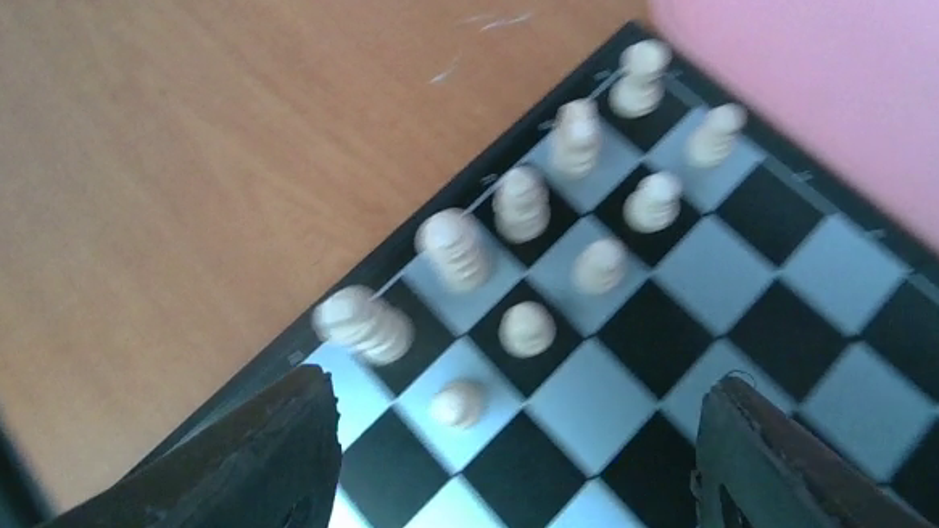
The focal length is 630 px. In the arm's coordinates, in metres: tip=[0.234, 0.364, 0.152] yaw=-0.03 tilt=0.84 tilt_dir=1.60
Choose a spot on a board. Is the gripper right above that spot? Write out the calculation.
Board: at (778, 282)
Going straight down, the gripper lands at: (547, 428)
Error right in the image ≈ 0.082 m
Error up in the image ≈ 0.048 m
Image right, in the arm's axes = (cos(yaw), sin(yaw)) = (cos(-0.03), sin(-0.03)) = (1.000, -0.030)
Image up, in the arm's axes = (-sin(yaw), cos(yaw)) = (0.030, 1.000)
Move = error right × image right + error up × image up = 0.082 × (1.000, -0.030) + 0.048 × (0.030, 1.000) = (0.083, 0.046) m
New position = tip + move = (0.234, 0.364) + (0.083, 0.046) = (0.317, 0.410) m
Length of the move = √(0.083² + 0.046²) = 0.095 m
Lined up (within 0.02 m)? 0.095 ≥ 0.02, so no
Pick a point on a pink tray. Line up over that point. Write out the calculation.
Pink tray: at (867, 26)
Going straight down, the gripper lands at: (547, 428)
Error right in the image ≈ 0.139 m
Error up in the image ≈ 0.164 m
Image right, in the arm's axes = (cos(yaw), sin(yaw)) = (cos(-0.03), sin(-0.03)) = (1.000, -0.030)
Image up, in the arm's axes = (-sin(yaw), cos(yaw)) = (0.030, 1.000)
Move = error right × image right + error up × image up = 0.139 × (1.000, -0.030) + 0.164 × (0.030, 1.000) = (0.144, 0.160) m
New position = tip + move = (0.234, 0.364) + (0.144, 0.160) = (0.378, 0.524) m
Length of the move = √(0.144² + 0.160²) = 0.215 m
Lined up before moving (within 0.02 m)? 0.215 ≥ 0.02, so no
